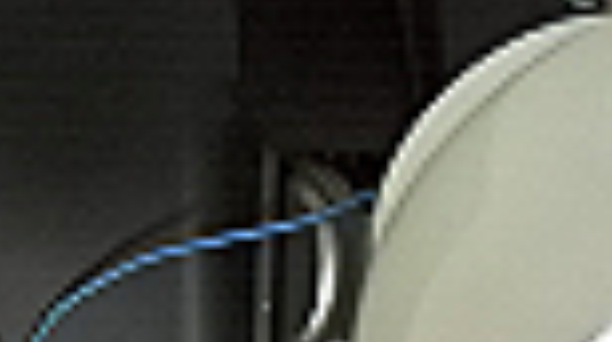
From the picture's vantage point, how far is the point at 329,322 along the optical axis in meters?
0.416

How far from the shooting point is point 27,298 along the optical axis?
1.309ft

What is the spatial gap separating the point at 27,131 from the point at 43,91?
26 millimetres

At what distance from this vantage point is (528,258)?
0.202 m

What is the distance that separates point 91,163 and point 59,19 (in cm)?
9.1

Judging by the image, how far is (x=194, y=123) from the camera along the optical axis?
0.461 metres

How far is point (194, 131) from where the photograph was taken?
1.510 ft

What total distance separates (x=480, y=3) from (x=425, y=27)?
0.192 ft

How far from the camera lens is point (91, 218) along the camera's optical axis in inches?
16.62

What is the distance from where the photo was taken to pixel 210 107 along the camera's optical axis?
0.468 meters

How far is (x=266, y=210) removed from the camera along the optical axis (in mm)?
432

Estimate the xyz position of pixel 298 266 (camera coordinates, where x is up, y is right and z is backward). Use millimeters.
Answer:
(-56, -6, -426)

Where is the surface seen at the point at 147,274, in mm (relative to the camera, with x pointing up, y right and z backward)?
(-63, -97, -433)

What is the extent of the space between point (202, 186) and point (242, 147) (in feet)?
0.117

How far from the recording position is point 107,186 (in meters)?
0.429

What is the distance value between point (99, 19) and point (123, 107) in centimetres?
5.8

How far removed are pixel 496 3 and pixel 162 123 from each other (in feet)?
1.106

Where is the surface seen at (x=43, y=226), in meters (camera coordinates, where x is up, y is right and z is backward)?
(-0.032, -0.152, -0.409)
